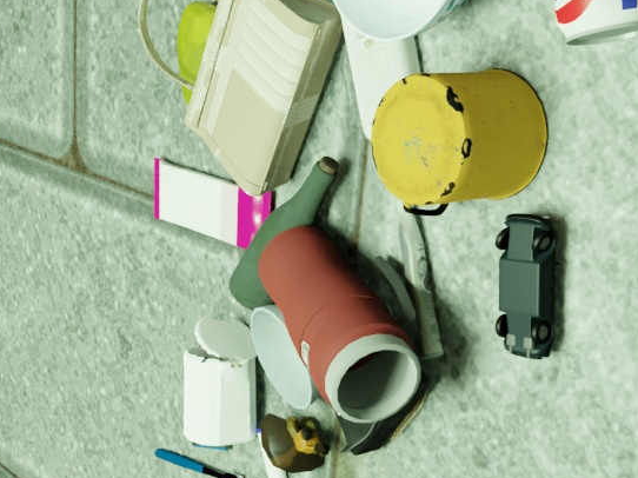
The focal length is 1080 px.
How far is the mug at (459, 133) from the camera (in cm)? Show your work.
Endpoints: (370, 141), (548, 141)
Actual size ≈ 13.6 cm
Size in pixels = 548 - 370 = 178 px
Distance = focal length * actual size / size in pixels = 1080 * 13.6 / 178 = 82.5 cm
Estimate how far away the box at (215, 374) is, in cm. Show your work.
Endpoints: (220, 319), (217, 448)
Actual size ≈ 13.4 cm
Size in pixels = sqrt((220 - 217)^2 + (448 - 319)^2) = 129 px
Distance = focal length * actual size / size in pixels = 1080 * 13.4 / 129 = 112.2 cm
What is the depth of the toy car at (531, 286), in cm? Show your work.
Endpoints: (527, 213), (526, 358)
Actual size ≈ 11.0 cm
Size in pixels = sqrt((527 - 526)^2 + (358 - 213)^2) = 145 px
Distance = focal length * actual size / size in pixels = 1080 * 11.0 / 145 = 81.9 cm
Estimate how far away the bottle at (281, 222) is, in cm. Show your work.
Endpoints: (323, 157), (244, 306)
Actual size ≈ 15.9 cm
Size in pixels = sqrt((323 - 244)^2 + (306 - 157)^2) = 169 px
Distance = focal length * actual size / size in pixels = 1080 * 15.9 / 169 = 101.6 cm
